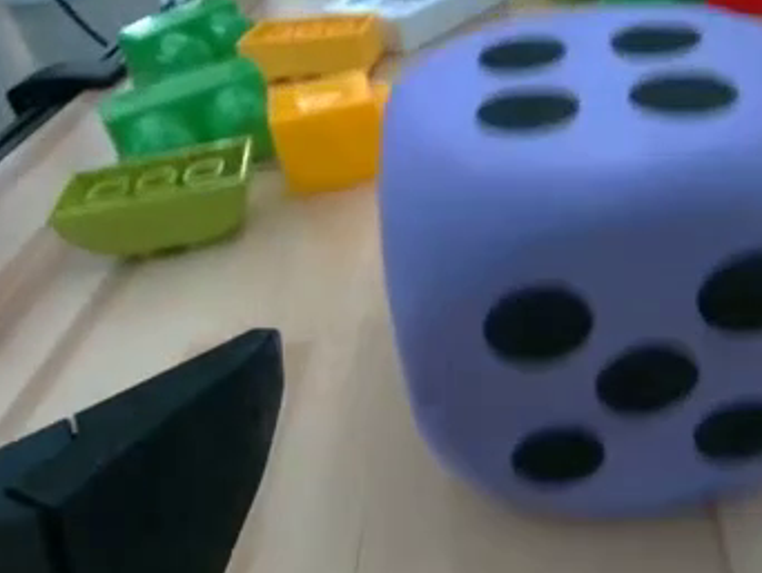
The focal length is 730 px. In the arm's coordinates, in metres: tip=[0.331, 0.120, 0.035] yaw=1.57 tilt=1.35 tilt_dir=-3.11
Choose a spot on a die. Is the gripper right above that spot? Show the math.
Die: pixel (627, 199)
Spot straight below the gripper: (577, 567)
Error right in the image ≈ 0.013 m
Error up in the image ≈ 0.009 m
Image right, in the arm's axes = (cos(yaw), sin(yaw)) = (cos(1.57), sin(1.57)) = (0.001, 1.000)
Image up, in the arm's axes = (-sin(yaw), cos(yaw)) = (-1.000, 0.001)
Move = error right × image right + error up × image up = 0.013 × (0.001, 1.000) + 0.009 × (-1.000, 0.001) = (-0.009, 0.013) m
New position = tip + move = (0.331, 0.120) + (-0.009, 0.013) = (0.322, 0.133) m
Distance to move = √((-0.009)² + 0.013²) = 0.016 m
Lined up (within 0.02 m)? 0.016 < 0.02, so yes
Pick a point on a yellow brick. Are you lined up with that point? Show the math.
Yellow brick: pixel (326, 112)
Spot straight below the gripper: (577, 567)
Error right in the image ≈ -0.068 m
Error up in the image ≈ 0.155 m
Image right, in the arm's axes = (cos(yaw), sin(yaw)) = (cos(1.57), sin(1.57)) = (0.001, 1.000)
Image up, in the arm's axes = (-sin(yaw), cos(yaw)) = (-1.000, 0.001)
Move = error right × image right + error up × image up = -0.068 × (0.001, 1.000) + 0.155 × (-1.000, 0.001) = (-0.155, -0.068) m
New position = tip + move = (0.331, 0.120) + (-0.155, -0.068) = (0.176, 0.052) m
Distance to move = √((-0.155)² + (-0.068)²) = 0.169 m
Lined up (within 0.02 m)? 0.169 ≥ 0.02, so no
